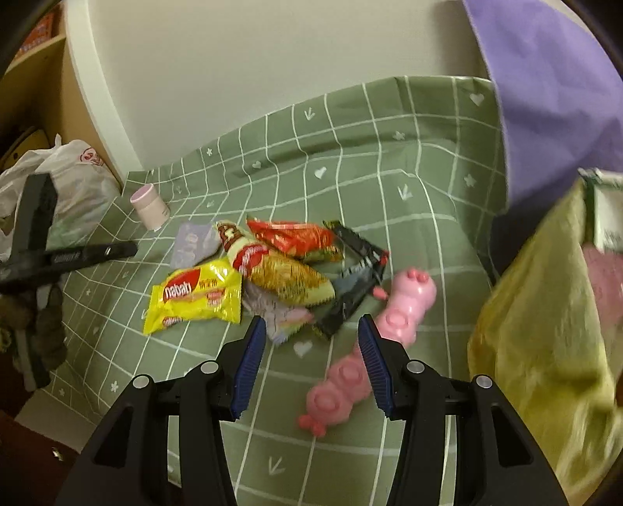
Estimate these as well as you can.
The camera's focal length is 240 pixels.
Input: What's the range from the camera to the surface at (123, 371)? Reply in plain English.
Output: The surface at (123, 371) is at a depth of 18.9 centimeters.
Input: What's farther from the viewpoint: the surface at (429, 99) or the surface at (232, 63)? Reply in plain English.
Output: When the surface at (429, 99) and the surface at (232, 63) are compared by camera distance, the farther is the surface at (232, 63).
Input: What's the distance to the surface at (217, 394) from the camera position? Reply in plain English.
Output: As far as I can tell, the surface at (217, 394) is 6.6 centimeters from the camera.
